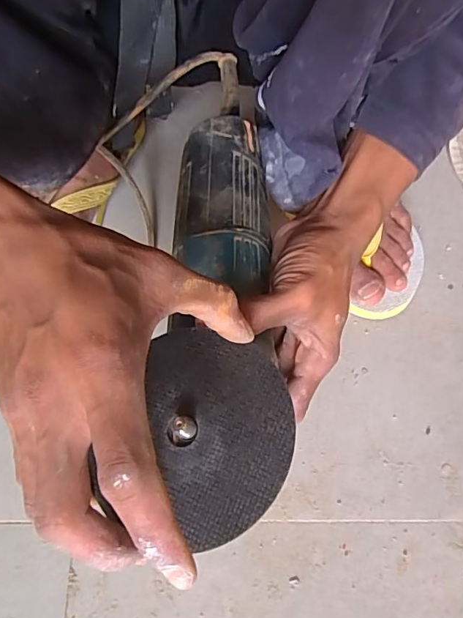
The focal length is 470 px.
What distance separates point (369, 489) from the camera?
35.7 centimetres

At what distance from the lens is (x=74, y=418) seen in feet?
0.535

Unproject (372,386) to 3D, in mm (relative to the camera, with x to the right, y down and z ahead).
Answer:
(115, 66, 394)

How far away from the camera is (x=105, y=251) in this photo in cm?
19.0

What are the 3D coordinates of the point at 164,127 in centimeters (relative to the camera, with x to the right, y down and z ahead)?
(-7.6, -19.7, 52.5)

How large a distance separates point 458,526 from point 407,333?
15.6 cm

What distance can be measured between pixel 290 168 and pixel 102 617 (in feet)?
1.080

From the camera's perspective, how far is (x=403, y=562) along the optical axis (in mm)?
333

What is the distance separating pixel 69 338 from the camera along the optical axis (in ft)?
0.541

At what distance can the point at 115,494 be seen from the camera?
14.5 centimetres

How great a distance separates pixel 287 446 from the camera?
20.1cm

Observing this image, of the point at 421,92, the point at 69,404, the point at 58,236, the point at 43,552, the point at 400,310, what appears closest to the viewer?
the point at 69,404

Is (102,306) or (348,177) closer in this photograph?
(102,306)

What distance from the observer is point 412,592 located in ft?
1.070

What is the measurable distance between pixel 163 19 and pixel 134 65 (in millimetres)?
40

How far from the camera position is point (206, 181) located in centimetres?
30.7

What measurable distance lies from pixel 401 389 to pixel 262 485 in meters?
0.235

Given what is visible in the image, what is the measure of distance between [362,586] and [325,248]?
9.42 inches

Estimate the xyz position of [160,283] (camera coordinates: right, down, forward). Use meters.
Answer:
(-0.030, -0.010, 0.195)

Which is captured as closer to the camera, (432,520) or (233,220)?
(233,220)

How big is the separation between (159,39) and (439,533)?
40.1 centimetres

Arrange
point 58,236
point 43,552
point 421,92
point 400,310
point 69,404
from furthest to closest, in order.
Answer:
point 400,310 → point 43,552 → point 421,92 → point 58,236 → point 69,404
